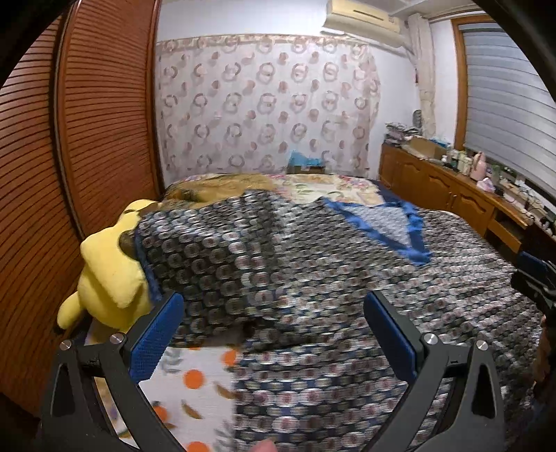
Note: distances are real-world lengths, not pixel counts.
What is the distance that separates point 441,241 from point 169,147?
230.9cm

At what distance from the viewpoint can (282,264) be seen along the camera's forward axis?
0.267m

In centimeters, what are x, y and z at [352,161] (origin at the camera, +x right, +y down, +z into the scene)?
(85.7, -77.2, 209.2)

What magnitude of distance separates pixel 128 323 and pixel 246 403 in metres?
0.392

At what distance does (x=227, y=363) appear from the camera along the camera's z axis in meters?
0.163

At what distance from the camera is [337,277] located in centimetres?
25.5

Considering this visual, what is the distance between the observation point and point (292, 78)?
167.0 cm

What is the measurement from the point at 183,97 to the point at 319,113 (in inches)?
53.43

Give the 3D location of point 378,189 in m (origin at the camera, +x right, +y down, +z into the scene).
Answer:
(0.729, -0.302, 1.319)

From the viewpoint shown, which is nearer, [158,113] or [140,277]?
[140,277]

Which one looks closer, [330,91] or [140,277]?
[140,277]

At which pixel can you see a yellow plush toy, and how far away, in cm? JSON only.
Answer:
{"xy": [111, 278], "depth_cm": 33.1}

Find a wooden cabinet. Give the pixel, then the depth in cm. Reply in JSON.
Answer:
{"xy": [452, 195], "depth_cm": 114.7}

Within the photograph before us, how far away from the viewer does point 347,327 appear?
195 millimetres

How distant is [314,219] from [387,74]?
2384 mm

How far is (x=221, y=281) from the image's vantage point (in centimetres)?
21.1

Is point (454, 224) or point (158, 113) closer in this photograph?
point (454, 224)

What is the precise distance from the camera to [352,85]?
1.679 metres

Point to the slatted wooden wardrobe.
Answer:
(87, 139)

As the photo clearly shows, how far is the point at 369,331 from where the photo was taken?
184mm
